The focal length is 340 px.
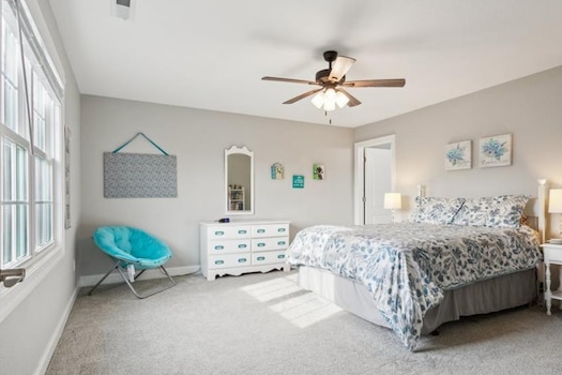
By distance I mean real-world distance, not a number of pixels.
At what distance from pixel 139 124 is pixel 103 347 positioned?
3087 mm

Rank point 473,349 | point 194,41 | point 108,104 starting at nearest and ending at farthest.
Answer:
point 473,349 → point 194,41 → point 108,104

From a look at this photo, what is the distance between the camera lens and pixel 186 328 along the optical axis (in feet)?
9.55

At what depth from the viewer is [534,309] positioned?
3.34 m

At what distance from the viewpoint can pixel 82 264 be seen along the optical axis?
434cm

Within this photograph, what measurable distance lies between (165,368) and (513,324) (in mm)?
2884

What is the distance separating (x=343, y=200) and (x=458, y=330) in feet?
12.0

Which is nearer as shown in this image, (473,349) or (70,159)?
(473,349)

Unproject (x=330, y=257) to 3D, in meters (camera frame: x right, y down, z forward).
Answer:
(0.48, 0.69, 3.33)

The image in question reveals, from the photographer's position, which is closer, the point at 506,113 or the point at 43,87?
the point at 43,87

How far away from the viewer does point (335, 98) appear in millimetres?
3257

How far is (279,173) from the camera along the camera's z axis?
5688 millimetres

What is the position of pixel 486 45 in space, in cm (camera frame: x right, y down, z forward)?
(182, -125, 305)

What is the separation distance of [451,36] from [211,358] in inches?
124

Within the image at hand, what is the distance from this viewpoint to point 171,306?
3.49m

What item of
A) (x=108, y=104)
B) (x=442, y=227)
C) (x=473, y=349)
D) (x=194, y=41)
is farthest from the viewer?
(x=108, y=104)

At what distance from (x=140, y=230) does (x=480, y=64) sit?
441cm

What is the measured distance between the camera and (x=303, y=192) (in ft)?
19.5

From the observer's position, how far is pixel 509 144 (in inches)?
156

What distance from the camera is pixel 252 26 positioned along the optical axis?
2.76 metres

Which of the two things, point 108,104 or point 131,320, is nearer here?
point 131,320

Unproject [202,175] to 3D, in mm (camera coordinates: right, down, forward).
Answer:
(-1160, -176, 5143)

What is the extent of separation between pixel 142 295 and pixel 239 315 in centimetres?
137
